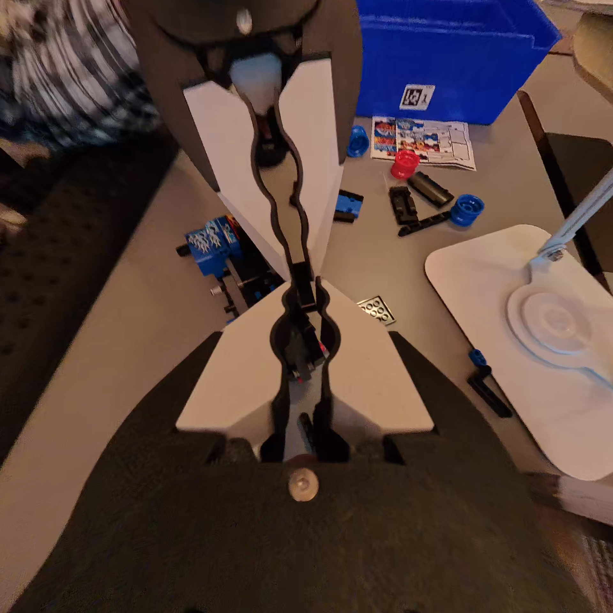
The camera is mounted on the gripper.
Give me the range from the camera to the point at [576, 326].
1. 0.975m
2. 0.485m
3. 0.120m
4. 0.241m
4.
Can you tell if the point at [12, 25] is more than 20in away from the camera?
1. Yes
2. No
2.
